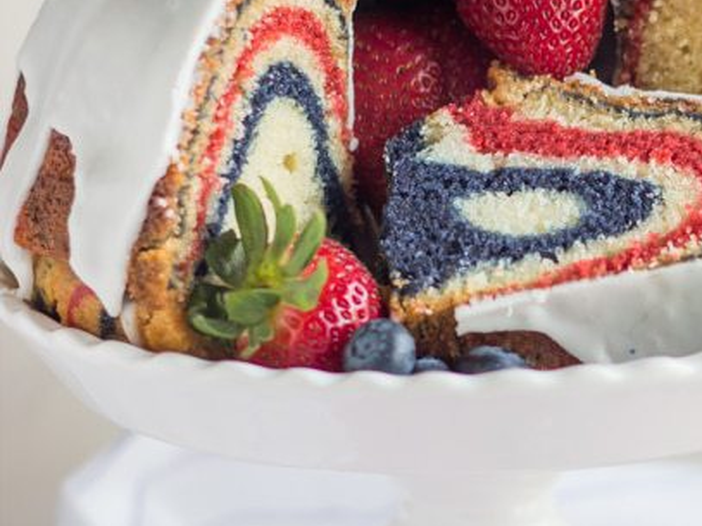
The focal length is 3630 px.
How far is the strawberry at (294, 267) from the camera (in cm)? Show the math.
Endpoints: (208, 241), (379, 317)
Real span: about 4.3 cm
Apparent span = sqrt((379 - 208)^2 + (317 - 241)^2) = 187 px
Distance = focal length * real span / apparent span = 3630 * 4.3 / 187 = 83.5 cm
